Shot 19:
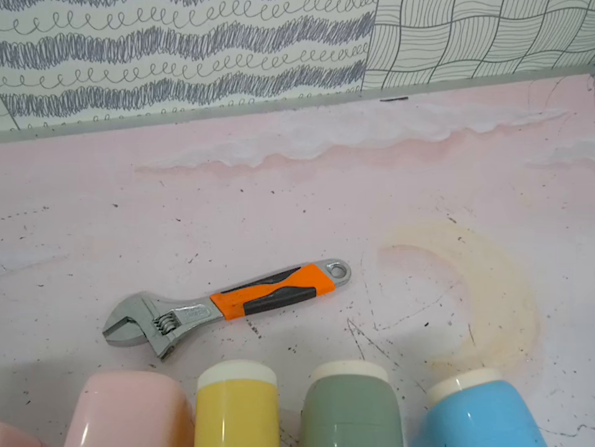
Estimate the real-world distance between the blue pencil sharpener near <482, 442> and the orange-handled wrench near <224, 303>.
Approximately 205 mm
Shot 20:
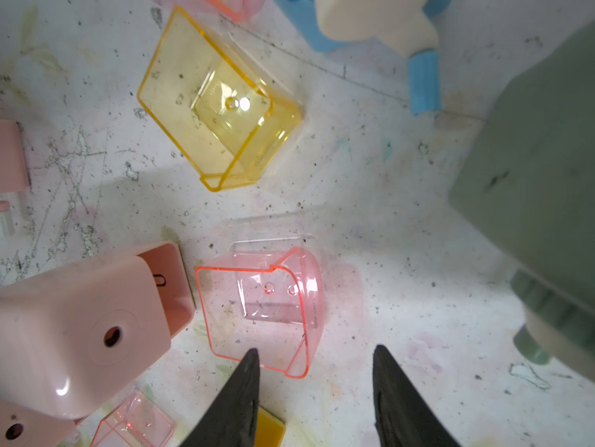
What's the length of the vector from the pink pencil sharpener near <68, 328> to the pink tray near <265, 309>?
Approximately 91 mm
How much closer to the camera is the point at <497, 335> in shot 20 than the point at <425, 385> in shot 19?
199 mm
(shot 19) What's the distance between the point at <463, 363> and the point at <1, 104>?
Approximately 522 mm
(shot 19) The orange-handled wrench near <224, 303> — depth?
Approximately 337 mm
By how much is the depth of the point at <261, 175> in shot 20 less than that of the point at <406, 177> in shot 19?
309 mm
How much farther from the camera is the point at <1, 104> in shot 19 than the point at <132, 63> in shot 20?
312 mm
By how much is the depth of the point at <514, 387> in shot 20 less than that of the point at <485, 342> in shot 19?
220 mm
